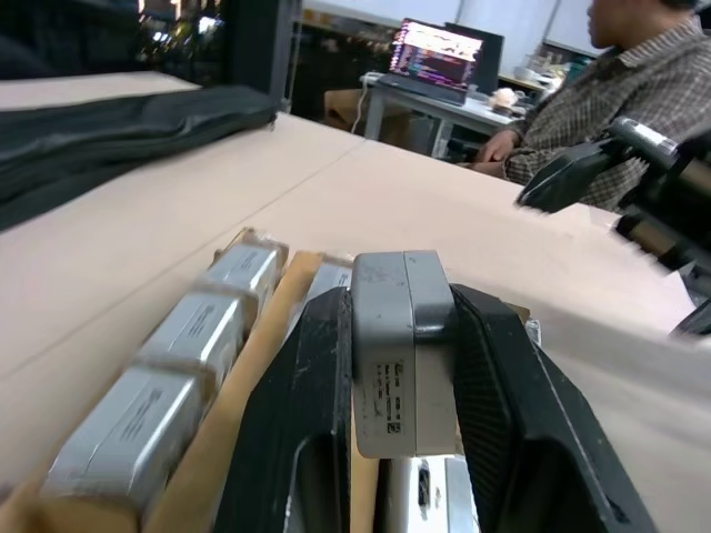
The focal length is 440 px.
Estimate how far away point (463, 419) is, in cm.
8.0
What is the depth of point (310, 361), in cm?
6.8
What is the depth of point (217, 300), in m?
0.179
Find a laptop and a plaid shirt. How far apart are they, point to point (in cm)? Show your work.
Laptop: at (433, 63), depth ≈ 149.7 cm
Plaid shirt: at (656, 83), depth ≈ 80.7 cm
Difference across the image ≈ 47.3 cm
Depth difference = 149.7 - 80.7 = 69.0 cm
Distance = sqrt(difference across the image^2 + depth difference^2) = sqrt(47.3^2 + 69.0^2) = 83.7 cm
